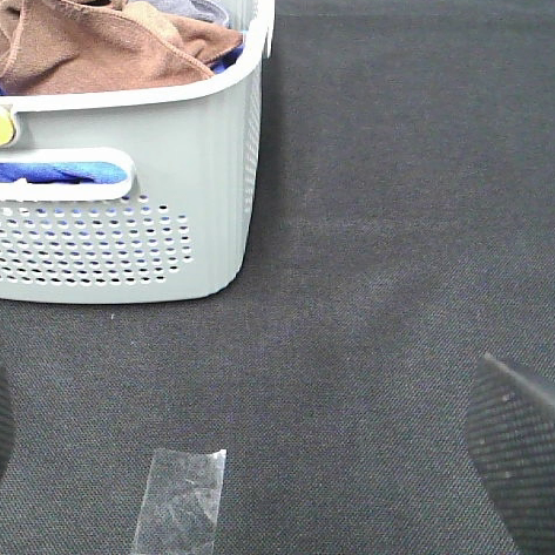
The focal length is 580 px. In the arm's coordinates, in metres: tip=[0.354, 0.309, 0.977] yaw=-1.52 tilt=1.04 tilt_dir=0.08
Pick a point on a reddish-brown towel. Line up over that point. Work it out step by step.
Reddish-brown towel: at (92, 45)
Spot straight below the gripper: below the image
Gap right in the image ~ -0.120 m
Gap up in the image ~ 0.363 m
Image right, in the arm's axes = (cos(yaw), sin(yaw)) = (cos(-1.52), sin(-1.52)) = (0.051, -0.999)
Image up, in the arm's axes = (-sin(yaw), cos(yaw)) = (0.999, 0.051)
Move = gap right * image right + gap up * image up = -0.120 * (0.051, -0.999) + 0.363 * (0.999, 0.051) = (0.357, 0.138) m
Target = tip + move = (0.354, 0.309) + (0.357, 0.138) = (0.711, 0.447) m
Length of the move = sqrt(0.357**2 + 0.138**2) = 0.383 m
Lined up to begin with (within 0.02 m)? 0.383 >= 0.02, so no
